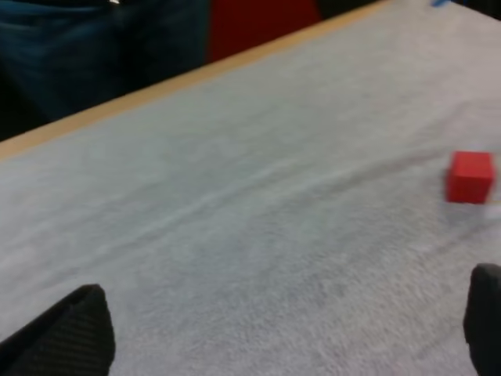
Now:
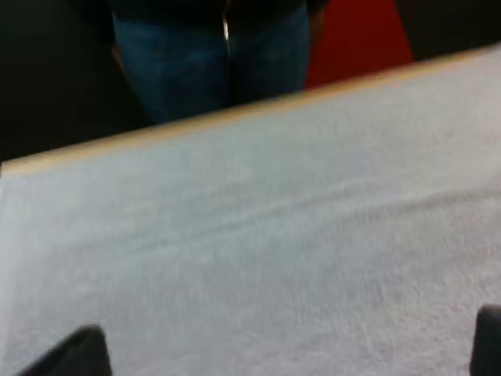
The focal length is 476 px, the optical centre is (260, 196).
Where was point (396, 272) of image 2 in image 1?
[334, 262]
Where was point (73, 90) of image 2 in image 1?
out of view
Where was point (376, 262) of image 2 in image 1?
[311, 255]
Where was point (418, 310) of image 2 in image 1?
[363, 300]
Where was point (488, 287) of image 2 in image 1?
[427, 263]
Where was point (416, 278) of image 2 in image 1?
[354, 265]
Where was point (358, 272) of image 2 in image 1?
[295, 270]
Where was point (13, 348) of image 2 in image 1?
out of view
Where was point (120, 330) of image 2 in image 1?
out of view
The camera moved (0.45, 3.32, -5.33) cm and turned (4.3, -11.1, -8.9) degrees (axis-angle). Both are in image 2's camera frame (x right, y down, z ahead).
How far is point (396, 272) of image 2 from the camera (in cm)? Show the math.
Match in image 1: (334, 262)
Lens distortion: small
Corrected for the turn = (334, 262) rotated by (-4.3, 11.1, 8.9) degrees = (419, 322)
Shift in y = 322 - 272 = 50 px
Pixels from centre = 322 - 196 = 126 px
Depth = (focal length · move down - pixels from centre · move ahead) / shift = (476 · 3.32 - 126 · (-5.33)) / 50 = (1580.32 - (-671.58)) / 50 = 2251.9 / 50 = 45.0 cm
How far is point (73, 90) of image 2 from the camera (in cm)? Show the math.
Match in image 1: out of view, so can't triangulate
Depth ≈ 143.6 cm
